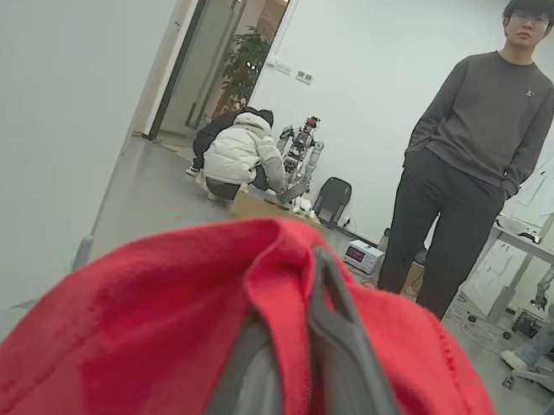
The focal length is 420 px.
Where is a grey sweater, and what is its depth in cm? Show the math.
Position in the image: (479, 142)
Opposite edges: (464, 171), (508, 62)
Span in the image = √((508 - 464)² + (171 - 62)²) = 118 px
Real span ≈ 52.5 cm
Depth = focal length × real span / span in the image = 420 × 52.5 / 118 = 186.9 cm
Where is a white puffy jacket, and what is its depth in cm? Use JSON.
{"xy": [242, 155], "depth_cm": 312.0}
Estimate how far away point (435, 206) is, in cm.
201.0
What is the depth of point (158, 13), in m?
0.979
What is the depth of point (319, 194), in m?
4.367
